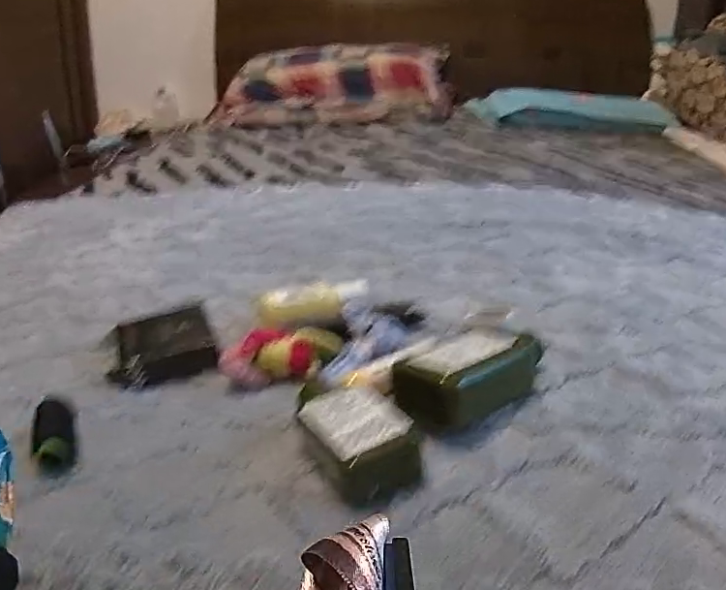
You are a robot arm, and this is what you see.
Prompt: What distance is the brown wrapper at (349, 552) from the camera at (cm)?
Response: ~10.9 centimeters

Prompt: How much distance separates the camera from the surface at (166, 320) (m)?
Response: ~0.421 meters

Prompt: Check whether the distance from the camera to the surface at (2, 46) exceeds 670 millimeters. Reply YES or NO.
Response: YES

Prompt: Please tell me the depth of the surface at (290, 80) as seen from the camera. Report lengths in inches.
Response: ~64.3 inches

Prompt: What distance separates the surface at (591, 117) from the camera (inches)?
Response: ~59.4 inches

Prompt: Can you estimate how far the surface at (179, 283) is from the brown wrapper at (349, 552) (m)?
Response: ~0.472 meters

